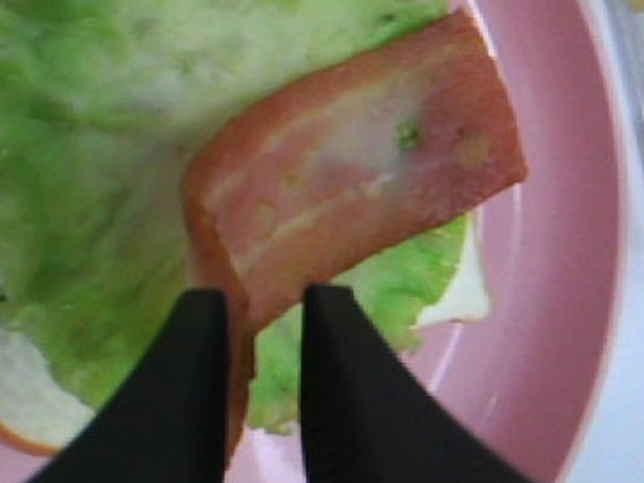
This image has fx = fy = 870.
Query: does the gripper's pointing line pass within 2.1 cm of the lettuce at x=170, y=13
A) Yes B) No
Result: B)
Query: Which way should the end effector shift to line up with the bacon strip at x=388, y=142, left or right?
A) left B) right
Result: B)
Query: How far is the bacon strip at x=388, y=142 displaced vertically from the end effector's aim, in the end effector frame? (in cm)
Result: 0.1 cm up
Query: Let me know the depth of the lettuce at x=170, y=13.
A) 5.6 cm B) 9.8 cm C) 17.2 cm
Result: C)
